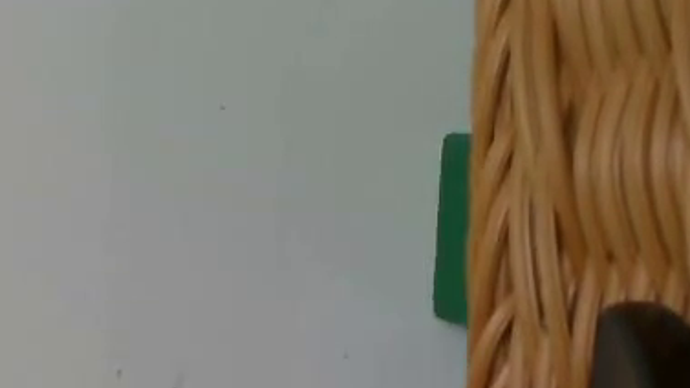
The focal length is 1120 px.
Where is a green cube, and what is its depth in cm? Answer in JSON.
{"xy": [452, 229], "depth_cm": 30.2}
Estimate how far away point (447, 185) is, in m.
0.307
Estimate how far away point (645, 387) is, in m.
0.097
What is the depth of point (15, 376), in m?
0.254
